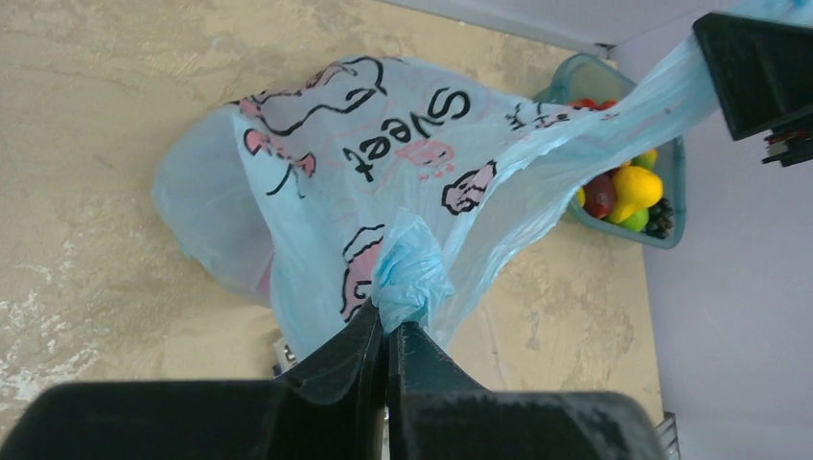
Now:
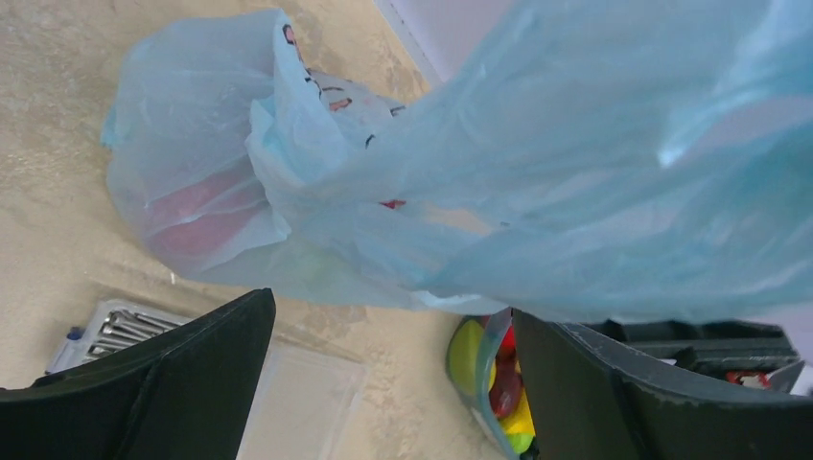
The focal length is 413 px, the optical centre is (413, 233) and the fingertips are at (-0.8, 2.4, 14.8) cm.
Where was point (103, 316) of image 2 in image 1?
[282, 350]
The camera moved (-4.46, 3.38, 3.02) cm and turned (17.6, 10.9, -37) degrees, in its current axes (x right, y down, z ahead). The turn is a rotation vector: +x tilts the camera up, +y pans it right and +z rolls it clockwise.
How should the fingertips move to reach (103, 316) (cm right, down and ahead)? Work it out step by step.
Same point in image 1: (282, 350)
Lens distortion: small
Corrected for the turn = (282, 350) rotated by (-17.6, -10.9, 37) degrees = (71, 354)
Parallax in y = 354 − 316 = 38 px
Pixels from centre = 354 − 233 = 121 px
Depth = (focal length × move down − pixels from centre × move ahead) ÷ parallax = (413 × 3.38 − 121 × 3.02) ÷ 38 = (1395.94 − 365.42) ÷ 38 = 1030.52 ÷ 38 = 27.1 cm
Right of the camera ≈ -20.7 cm
Down from the camera ≈ 5.5 cm
From the fingertips = (right, down, depth) − fingertips = (-20.7, 5.5, 27.1) − (-0.8, 2.4, 14.8) = (-19.9, 3.1, 12.3) cm
Would closing now pinch that exact spot? no
